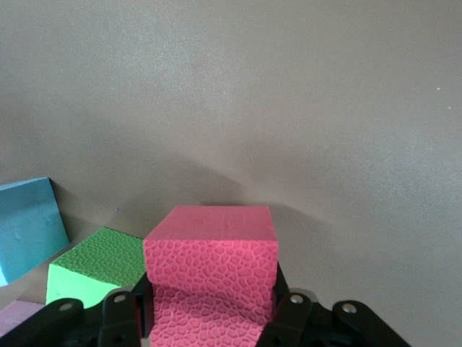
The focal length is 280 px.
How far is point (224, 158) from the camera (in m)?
0.204
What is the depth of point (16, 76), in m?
0.208
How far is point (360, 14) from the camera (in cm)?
17.5
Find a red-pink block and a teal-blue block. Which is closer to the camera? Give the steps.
Red-pink block: at (211, 254), depth ≈ 12.6 cm
Teal-blue block: at (32, 233), depth ≈ 20.2 cm
Compare the depths: 12.6 < 20.2
Closer to the camera: red-pink block
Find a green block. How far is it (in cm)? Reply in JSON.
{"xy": [106, 263], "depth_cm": 18.7}
